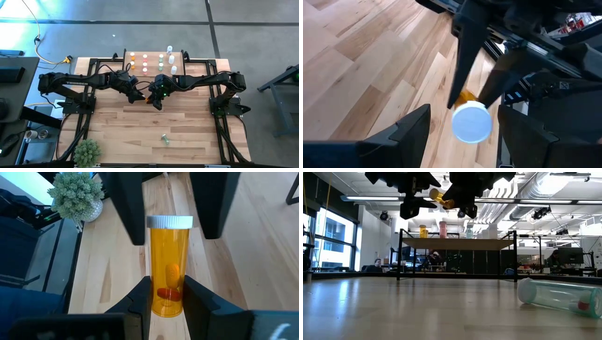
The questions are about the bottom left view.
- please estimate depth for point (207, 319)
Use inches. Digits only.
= 2.4
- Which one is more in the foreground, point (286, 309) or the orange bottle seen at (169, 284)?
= orange bottle seen at (169, 284)
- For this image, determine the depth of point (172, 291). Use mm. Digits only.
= 90
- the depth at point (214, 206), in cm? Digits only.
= 7.6
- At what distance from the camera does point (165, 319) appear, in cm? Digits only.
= 28.0
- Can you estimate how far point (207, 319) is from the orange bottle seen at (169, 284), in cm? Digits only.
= 3.2
